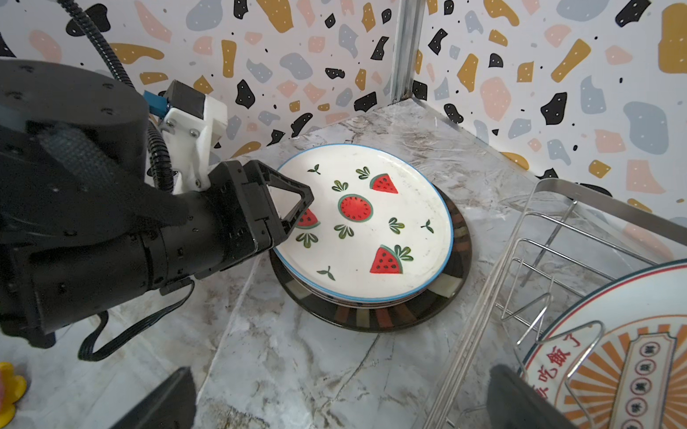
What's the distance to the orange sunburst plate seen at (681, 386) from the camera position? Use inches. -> 6.3 inches.
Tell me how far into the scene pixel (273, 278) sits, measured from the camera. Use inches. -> 12.6 inches.
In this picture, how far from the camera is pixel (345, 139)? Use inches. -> 19.5 inches.
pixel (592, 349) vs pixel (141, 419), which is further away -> Pixel (592, 349).
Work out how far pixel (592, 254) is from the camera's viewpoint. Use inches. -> 13.6 inches.
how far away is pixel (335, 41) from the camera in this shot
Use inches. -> 20.4 inches.
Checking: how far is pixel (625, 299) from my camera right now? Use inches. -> 8.6 inches.
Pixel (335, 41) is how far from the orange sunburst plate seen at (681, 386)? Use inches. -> 21.7 inches.
